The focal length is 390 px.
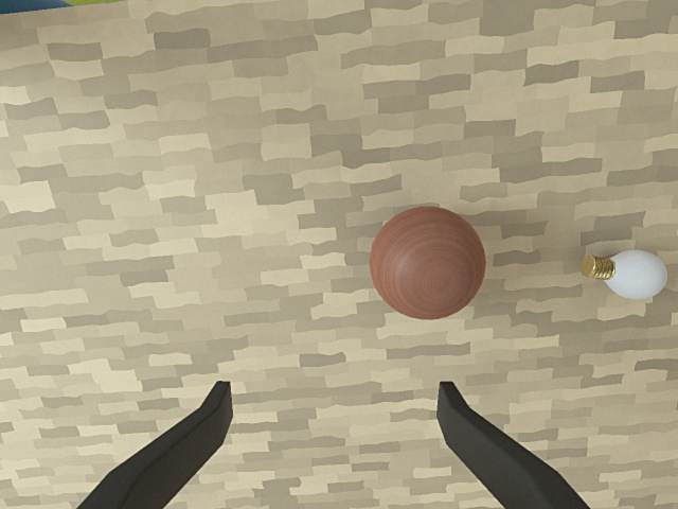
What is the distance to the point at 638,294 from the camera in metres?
0.241

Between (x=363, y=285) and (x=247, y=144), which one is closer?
(x=247, y=144)

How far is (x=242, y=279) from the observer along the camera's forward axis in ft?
0.884

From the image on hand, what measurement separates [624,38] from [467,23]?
92mm

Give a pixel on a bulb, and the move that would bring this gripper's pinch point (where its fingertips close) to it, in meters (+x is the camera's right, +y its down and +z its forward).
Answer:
(628, 273), offset (0.180, -0.054, 0.063)

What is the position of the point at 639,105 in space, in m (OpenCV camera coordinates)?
(0.182, -0.090, 0.235)

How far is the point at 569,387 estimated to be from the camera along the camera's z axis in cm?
29.5

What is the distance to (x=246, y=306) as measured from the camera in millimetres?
276

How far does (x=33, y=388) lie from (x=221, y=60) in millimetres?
280

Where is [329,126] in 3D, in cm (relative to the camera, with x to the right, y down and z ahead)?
(-0.6, -7.9, 23.9)

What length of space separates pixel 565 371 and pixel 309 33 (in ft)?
0.958

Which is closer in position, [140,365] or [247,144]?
[247,144]

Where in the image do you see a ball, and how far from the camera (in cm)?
[427, 263], 19.8 cm

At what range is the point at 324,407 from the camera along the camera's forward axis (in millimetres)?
301

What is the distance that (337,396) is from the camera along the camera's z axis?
298mm

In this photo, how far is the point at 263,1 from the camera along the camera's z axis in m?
0.219

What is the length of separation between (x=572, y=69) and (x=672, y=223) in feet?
0.406

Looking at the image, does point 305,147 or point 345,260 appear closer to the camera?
point 305,147

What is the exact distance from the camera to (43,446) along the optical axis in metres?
0.313
